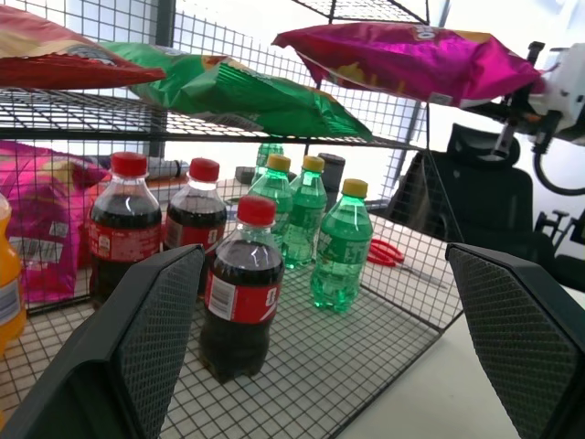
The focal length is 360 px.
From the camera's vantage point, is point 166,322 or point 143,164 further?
point 143,164

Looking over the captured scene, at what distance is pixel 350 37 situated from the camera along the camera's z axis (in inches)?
11.38

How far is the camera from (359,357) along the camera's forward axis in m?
0.372

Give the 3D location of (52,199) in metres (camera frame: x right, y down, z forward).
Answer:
(-0.259, -0.024, 0.382)

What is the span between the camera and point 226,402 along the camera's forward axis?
0.947 feet

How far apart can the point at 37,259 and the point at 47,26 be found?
0.845 ft

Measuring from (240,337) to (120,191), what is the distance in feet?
0.527

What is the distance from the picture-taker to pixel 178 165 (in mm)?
701

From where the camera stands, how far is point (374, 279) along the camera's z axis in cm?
54.4

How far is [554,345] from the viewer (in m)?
0.062

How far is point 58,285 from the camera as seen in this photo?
0.354 meters

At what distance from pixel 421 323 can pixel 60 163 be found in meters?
0.483

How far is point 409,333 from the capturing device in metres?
0.429

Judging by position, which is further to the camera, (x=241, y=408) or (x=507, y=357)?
(x=241, y=408)

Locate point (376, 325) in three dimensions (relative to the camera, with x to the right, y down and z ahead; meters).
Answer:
(0.101, 0.125, 0.433)

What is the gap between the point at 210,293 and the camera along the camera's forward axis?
0.935ft

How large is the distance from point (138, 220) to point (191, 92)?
6.36 inches

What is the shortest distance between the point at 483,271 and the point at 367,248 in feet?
1.109

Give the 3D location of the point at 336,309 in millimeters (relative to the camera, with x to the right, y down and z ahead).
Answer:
(54, 107, 438)

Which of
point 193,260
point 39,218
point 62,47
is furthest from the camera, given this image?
point 39,218

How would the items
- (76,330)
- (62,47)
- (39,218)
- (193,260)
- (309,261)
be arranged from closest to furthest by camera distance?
(76,330)
(193,260)
(62,47)
(39,218)
(309,261)

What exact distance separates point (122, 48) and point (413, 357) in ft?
1.286

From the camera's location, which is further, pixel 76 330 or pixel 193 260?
pixel 193 260
